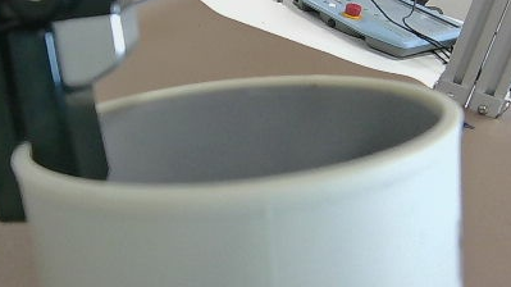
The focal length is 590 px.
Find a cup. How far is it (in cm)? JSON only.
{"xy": [264, 242], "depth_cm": 9.5}
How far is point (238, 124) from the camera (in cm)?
17.5
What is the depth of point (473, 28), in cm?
57.6
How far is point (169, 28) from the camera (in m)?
0.690
